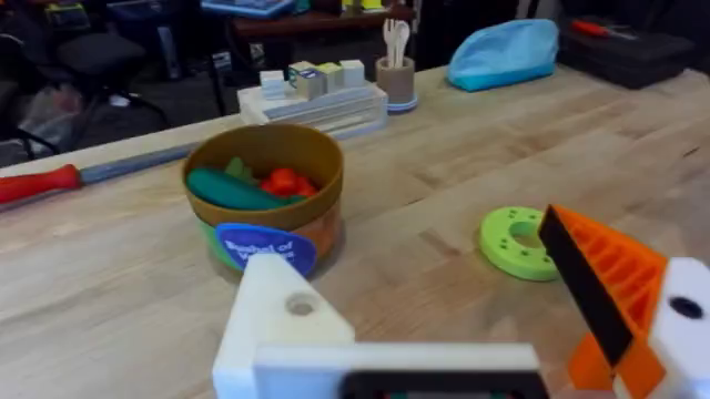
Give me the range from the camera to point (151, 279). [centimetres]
It's about 37.0 centimetres away.
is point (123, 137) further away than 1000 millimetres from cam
yes
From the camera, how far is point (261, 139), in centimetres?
It's 40.1 centimetres away.
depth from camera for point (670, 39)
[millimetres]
Around 736 millimetres.
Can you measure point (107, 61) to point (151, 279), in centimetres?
About 212.1 centimetres, straight-line.
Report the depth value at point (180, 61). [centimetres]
Somewhere near 294.8 centimetres.
